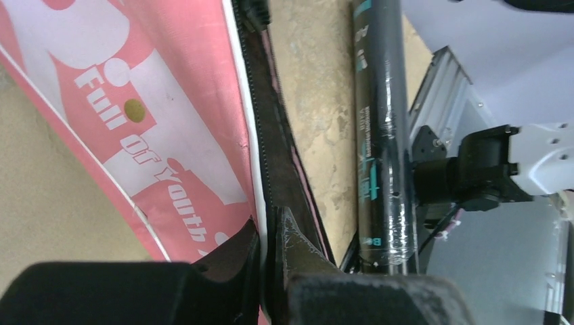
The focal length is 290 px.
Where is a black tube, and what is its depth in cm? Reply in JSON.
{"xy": [387, 231], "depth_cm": 32.6}
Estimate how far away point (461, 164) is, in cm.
35.0
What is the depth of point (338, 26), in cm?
41.1
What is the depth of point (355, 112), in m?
0.405
